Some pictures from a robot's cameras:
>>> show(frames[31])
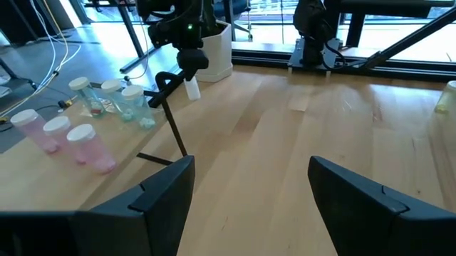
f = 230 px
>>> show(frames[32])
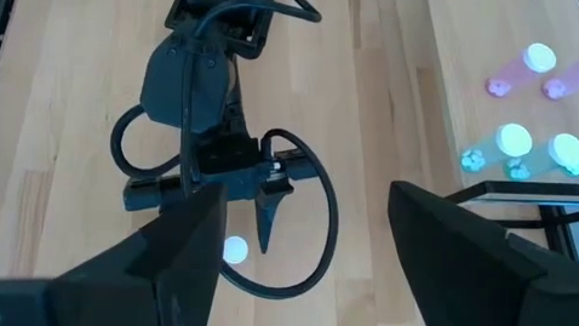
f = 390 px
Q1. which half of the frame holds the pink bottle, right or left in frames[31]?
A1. left

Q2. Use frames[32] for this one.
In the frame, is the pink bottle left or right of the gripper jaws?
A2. right

